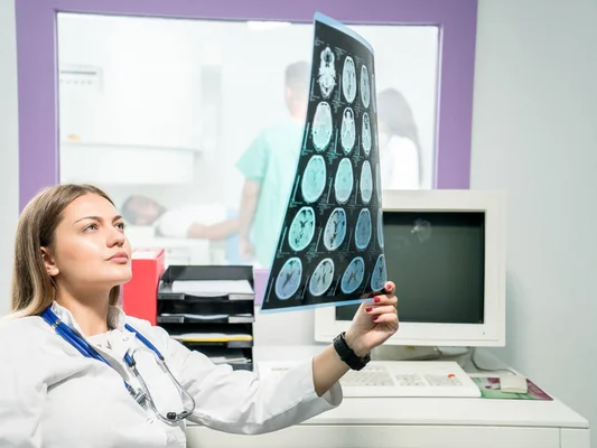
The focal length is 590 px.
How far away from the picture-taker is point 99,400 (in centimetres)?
107

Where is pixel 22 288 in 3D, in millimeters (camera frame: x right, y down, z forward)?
(-547, 128, 1180)

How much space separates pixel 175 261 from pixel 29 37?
88cm

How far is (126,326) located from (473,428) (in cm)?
85

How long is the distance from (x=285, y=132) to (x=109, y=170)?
0.63m

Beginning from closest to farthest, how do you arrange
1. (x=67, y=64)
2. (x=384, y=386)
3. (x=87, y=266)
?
(x=87, y=266), (x=384, y=386), (x=67, y=64)

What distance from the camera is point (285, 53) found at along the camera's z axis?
209 centimetres

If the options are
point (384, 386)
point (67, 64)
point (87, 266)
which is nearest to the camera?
point (87, 266)

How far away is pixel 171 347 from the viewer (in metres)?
1.37

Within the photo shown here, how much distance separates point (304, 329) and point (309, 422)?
26.1 inches

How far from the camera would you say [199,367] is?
134 centimetres

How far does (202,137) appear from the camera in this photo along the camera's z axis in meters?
2.08

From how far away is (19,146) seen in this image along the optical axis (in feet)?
6.46

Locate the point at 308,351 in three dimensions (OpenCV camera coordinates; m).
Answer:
(0.03, 0.41, 1.94)

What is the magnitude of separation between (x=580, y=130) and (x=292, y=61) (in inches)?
40.0

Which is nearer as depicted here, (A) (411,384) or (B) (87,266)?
(B) (87,266)

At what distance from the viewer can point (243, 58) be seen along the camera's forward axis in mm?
2082

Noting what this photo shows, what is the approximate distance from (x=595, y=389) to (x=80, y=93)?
205cm

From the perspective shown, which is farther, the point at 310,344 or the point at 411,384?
the point at 310,344

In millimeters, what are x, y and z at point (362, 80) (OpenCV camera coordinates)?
(115, -258, 1065)

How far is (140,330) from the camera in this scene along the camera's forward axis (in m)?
1.35

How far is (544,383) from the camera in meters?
2.07

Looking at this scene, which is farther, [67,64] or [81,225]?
[67,64]
